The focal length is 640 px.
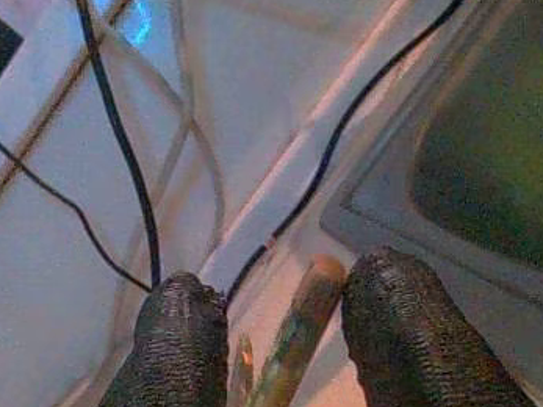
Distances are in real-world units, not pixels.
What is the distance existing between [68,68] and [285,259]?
0.21 meters

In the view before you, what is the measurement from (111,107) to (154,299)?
1.091 ft

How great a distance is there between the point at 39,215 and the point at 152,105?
118 millimetres

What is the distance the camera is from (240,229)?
496mm

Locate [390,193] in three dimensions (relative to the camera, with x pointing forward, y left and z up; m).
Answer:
(0.376, -0.069, 0.005)

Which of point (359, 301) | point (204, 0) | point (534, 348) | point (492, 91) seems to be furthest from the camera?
point (204, 0)

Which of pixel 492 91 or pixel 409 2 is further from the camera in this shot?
pixel 409 2

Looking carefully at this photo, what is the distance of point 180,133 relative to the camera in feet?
1.40

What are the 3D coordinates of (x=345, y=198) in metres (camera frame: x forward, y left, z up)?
(0.421, -0.048, 0.003)

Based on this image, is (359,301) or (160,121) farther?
(160,121)

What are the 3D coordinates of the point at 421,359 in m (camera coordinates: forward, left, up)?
(0.073, -0.017, -0.018)

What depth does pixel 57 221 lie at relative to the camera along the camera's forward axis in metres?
0.47

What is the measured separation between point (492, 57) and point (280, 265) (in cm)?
19.4

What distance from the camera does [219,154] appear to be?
494 millimetres

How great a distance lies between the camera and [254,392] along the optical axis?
11.9cm

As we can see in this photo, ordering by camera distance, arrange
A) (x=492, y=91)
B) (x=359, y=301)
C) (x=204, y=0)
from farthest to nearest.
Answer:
(x=204, y=0) > (x=492, y=91) > (x=359, y=301)

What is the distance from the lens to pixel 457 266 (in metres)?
0.25

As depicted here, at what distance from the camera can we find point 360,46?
49.7cm

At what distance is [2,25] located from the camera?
0.51m

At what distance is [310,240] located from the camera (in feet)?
1.42

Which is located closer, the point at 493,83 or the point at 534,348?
the point at 534,348

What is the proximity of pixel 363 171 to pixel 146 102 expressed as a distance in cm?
16.8

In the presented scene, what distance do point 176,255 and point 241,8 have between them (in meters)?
0.19
